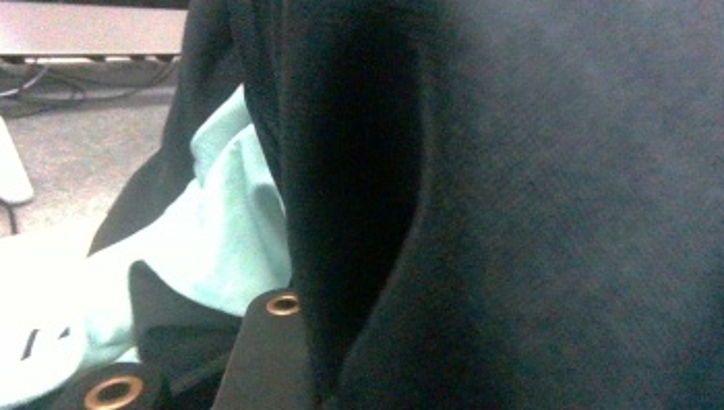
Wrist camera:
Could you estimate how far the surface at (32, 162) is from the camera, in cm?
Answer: It's roughly 136.5 centimetres from the lens.
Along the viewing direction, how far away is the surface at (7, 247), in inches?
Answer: 14.7 inches, roughly.
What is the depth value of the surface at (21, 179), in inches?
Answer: I'd say 50.0 inches.
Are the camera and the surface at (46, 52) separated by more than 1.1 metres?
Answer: yes
